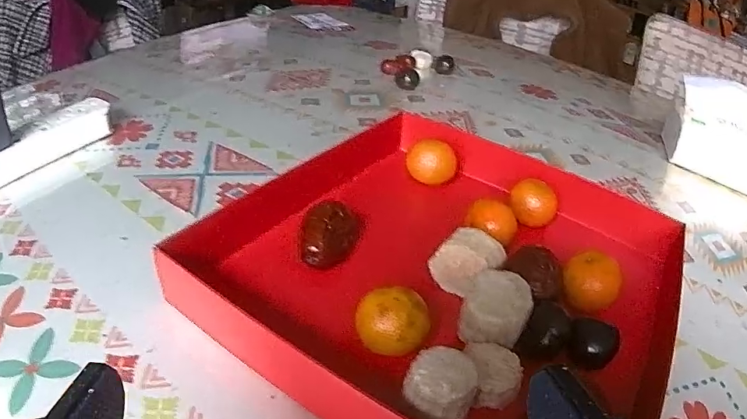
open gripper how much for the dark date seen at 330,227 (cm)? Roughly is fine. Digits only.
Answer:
3
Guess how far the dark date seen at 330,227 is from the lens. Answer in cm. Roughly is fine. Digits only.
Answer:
26
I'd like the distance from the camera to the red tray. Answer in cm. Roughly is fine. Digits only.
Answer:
26
